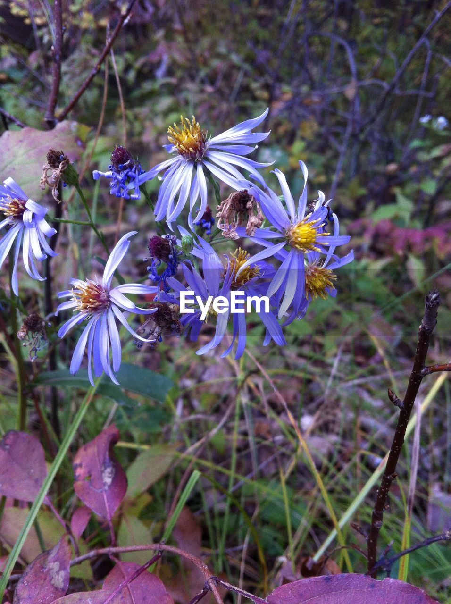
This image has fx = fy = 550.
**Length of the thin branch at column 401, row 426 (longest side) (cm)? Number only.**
6.3

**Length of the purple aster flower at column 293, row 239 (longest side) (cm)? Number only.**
3.4

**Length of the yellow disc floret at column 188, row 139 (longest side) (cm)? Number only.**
1.1

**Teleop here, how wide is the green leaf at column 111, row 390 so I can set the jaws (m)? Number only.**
0.011

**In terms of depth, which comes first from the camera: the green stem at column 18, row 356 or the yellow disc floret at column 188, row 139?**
yellow disc floret

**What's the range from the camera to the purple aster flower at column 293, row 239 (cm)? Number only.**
12.2

